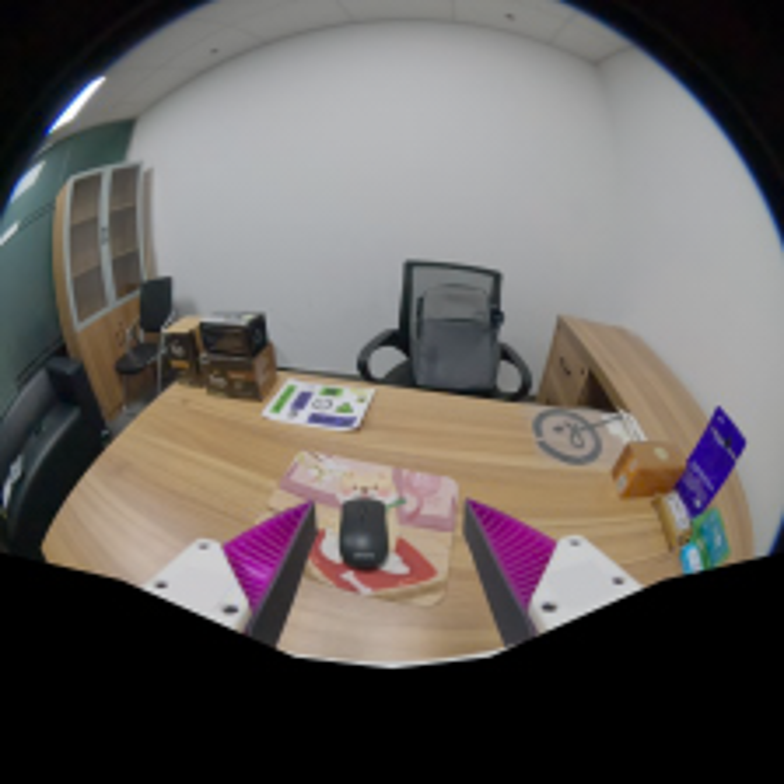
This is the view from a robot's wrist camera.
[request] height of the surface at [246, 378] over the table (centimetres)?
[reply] 5.6 centimeters
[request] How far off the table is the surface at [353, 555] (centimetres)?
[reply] 3.2 centimeters
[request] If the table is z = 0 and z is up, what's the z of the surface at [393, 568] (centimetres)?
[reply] 0.0 centimeters
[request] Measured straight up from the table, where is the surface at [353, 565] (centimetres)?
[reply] 2.0 centimeters
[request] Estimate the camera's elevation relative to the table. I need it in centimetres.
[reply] 36.4 centimeters
